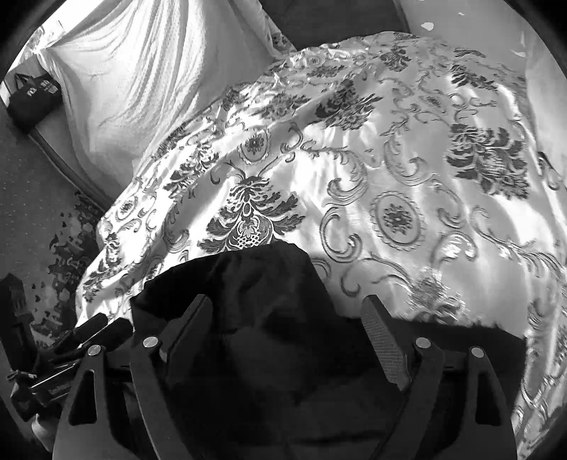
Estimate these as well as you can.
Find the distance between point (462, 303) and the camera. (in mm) 150 millimetres
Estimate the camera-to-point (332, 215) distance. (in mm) 260 millimetres
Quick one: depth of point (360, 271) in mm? 211 millimetres
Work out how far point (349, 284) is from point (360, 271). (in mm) 18 millimetres
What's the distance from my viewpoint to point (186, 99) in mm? 650 millimetres
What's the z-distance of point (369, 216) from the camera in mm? 239 millimetres
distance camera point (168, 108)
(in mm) 684 millimetres
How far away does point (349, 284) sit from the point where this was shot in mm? 209 millimetres
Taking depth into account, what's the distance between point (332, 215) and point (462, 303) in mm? 181 millimetres
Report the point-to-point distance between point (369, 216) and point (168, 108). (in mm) 885 millimetres
